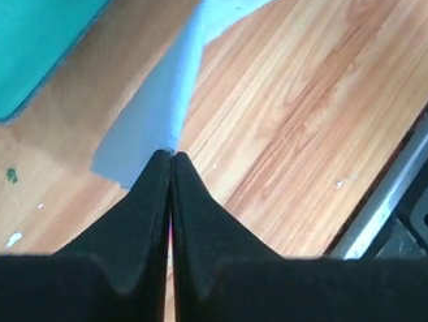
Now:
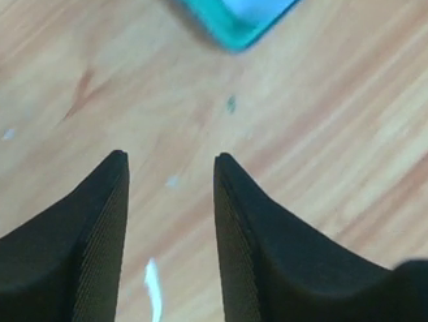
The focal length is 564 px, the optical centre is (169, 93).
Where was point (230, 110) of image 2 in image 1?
[12, 181]
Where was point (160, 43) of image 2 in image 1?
out of view
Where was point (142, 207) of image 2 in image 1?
out of view
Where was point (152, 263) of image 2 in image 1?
out of view
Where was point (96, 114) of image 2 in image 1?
out of view
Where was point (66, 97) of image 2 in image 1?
out of view
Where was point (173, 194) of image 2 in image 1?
out of view
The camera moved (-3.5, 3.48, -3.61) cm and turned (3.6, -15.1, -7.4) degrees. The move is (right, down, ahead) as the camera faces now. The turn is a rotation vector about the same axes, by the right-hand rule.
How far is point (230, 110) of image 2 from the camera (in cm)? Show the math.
Match in image 1: (12, 181)
Lens distortion: small
Without the rotation = (12, 181) rotated by (-3.6, 15.1, 7.4) degrees = (151, 203)
Disparity in y = 203 - 110 = 93 px
Pixels from centre = 203 - 93 = 110 px
Depth = (focal length * move down - pixels from centre * move ahead) / disparity = (564 * 3.48 - 110 * (-3.61)) / 93 = (1962.72 - (-397.1)) / 93 = 2359.82 / 93 = 25.4 cm
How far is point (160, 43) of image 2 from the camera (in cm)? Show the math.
Match in image 1: out of view, so can't triangulate
Depth by eye: about 24.7 cm
